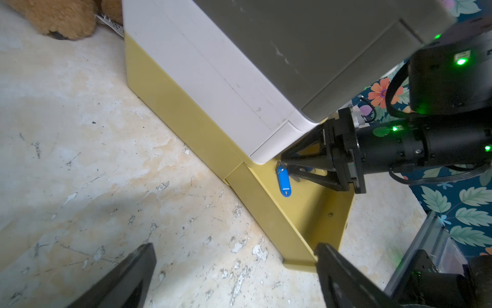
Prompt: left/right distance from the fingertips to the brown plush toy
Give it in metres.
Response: Left 0.199 meters.

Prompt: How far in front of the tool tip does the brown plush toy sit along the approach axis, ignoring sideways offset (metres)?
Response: About 0.176 meters.

